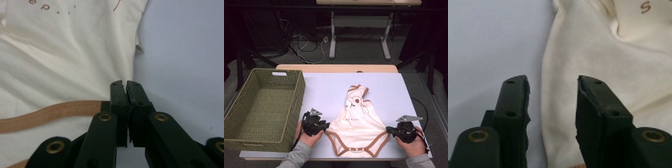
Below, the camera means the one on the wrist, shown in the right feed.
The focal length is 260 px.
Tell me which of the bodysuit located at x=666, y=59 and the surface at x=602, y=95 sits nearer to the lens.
Pretty sure it's the surface at x=602, y=95.
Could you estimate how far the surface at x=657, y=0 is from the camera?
19.1 cm.
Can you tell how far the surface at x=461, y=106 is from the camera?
Approximately 12.4 cm.
